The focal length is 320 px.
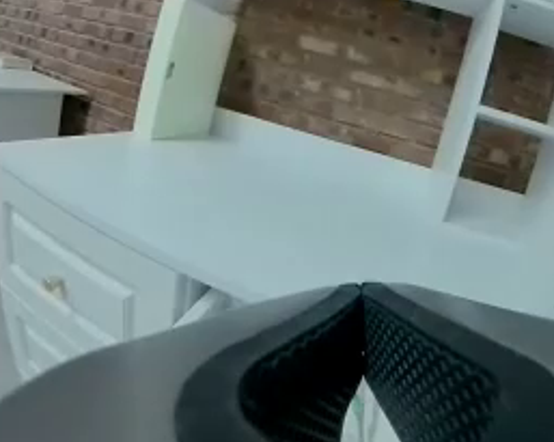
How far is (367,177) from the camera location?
821 millimetres

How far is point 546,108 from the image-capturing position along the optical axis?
2.209 ft

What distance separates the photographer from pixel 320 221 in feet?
1.724

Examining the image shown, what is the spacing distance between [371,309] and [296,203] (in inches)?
18.61

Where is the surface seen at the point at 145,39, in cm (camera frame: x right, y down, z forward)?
(-47.9, -58.9, 99.8)

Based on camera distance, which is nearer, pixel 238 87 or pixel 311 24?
pixel 311 24

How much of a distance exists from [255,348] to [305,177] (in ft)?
2.182

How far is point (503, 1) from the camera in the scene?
412 mm

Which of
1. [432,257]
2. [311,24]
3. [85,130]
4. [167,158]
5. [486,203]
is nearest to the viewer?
[432,257]

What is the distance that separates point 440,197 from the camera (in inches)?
22.86

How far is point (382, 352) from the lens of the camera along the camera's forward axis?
0.319ft

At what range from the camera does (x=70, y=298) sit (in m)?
0.450

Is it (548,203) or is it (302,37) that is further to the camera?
(302,37)

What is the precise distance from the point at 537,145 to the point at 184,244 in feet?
3.032

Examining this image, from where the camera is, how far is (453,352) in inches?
2.61

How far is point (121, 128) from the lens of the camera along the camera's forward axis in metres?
1.127

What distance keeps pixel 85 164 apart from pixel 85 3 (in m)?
1.011

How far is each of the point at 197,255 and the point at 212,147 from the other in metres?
0.475

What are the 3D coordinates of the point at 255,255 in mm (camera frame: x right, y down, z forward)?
(-25, 40, 395)

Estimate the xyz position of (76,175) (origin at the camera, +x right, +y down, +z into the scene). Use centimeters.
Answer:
(-29.3, -5.3, 45.7)

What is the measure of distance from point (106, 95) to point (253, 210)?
3.101ft

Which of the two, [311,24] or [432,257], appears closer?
[432,257]

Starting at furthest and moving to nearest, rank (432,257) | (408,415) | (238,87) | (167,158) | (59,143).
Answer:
(238,87), (167,158), (59,143), (432,257), (408,415)
